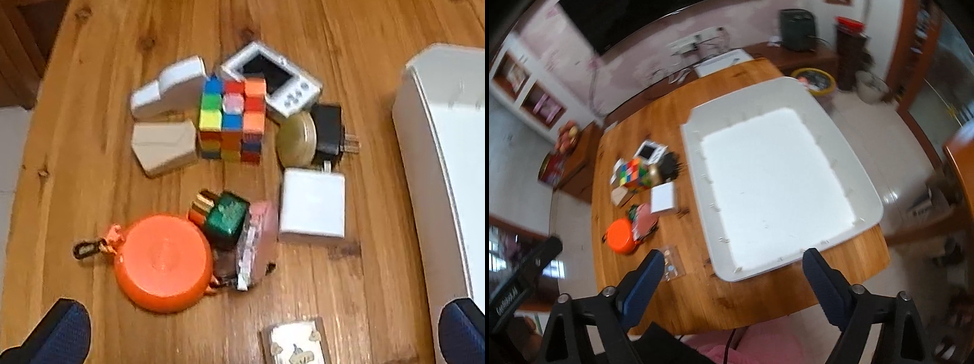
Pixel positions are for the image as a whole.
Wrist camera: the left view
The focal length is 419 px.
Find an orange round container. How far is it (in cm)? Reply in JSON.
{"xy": [164, 262], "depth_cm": 29.9}
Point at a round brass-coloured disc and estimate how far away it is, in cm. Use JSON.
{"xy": [296, 139], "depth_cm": 35.2}
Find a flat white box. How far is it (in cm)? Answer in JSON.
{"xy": [313, 208], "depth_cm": 33.8}
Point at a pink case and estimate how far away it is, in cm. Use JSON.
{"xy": [258, 244], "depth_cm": 30.5}
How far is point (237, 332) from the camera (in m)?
0.32
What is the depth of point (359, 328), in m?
0.33
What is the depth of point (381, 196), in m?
0.38
